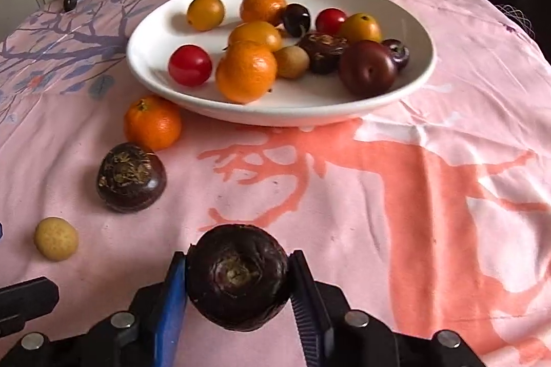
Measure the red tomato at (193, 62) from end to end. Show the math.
Actual size ≈ 3.0 cm
Endpoints: (175, 81), (205, 51)
Apparent size = √((205 − 175)² + (81 − 51)²) = 42 px
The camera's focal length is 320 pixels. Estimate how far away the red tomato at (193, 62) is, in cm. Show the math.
Distance = focal length × actual size ÷ apparent size = 320 × 3.0 ÷ 42 = 22.9 cm
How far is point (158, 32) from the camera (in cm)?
26.5
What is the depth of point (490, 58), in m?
0.24
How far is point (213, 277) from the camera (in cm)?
10.8
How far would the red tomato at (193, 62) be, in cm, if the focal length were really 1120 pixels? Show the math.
Distance = focal length × actual size ÷ apparent size = 1120 × 3.0 ÷ 42 = 80.0 cm
